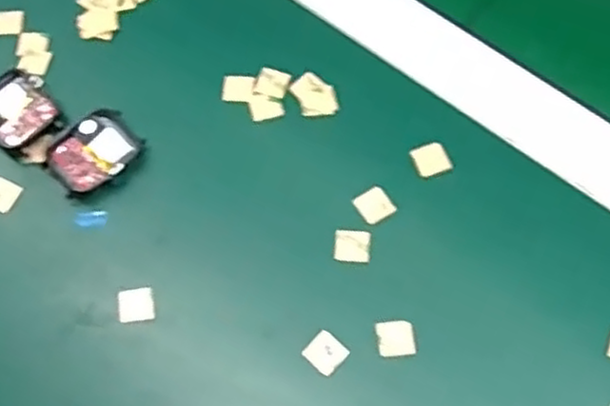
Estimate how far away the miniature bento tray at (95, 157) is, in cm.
38.2
